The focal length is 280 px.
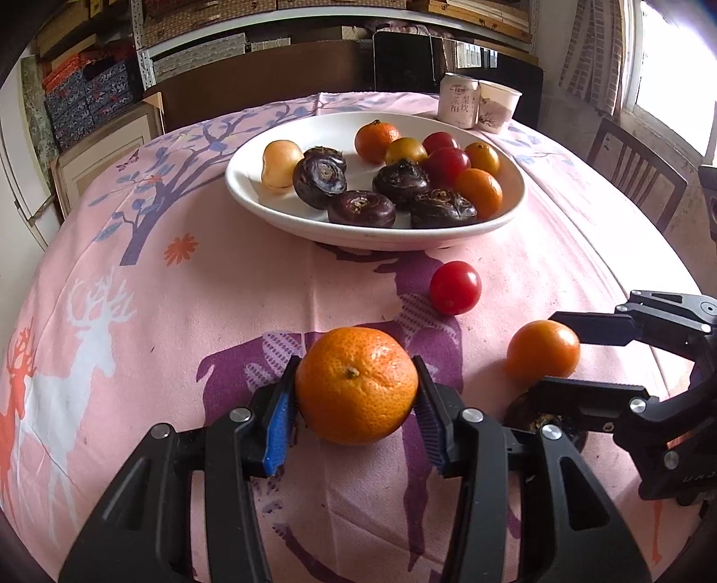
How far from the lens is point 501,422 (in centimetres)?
10.9

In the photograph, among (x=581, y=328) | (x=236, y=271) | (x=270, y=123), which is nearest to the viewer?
(x=581, y=328)

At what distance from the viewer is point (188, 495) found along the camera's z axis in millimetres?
55

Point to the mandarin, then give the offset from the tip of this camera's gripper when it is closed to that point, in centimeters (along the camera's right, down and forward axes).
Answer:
(356, 385), offset (0.1, -0.6, -4.5)

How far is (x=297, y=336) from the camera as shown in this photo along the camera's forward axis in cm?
14.0

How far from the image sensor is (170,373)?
0.124m

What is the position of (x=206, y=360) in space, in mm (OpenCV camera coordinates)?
(-79, 35, 130)

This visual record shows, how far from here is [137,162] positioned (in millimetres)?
335

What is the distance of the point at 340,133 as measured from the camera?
0.281 m

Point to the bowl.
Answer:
(278, 211)

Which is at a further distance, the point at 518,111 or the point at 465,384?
the point at 518,111

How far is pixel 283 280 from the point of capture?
16.2 centimetres

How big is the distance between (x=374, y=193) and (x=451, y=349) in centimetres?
10.4

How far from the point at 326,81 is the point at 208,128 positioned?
2.451ft

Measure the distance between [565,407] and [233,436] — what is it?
12.0 centimetres

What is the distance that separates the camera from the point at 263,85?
802 mm

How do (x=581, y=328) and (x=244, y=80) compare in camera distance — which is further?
(x=244, y=80)

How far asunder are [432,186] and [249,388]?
0.192 meters

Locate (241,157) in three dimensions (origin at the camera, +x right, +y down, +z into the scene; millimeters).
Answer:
(-101, -123, 208)
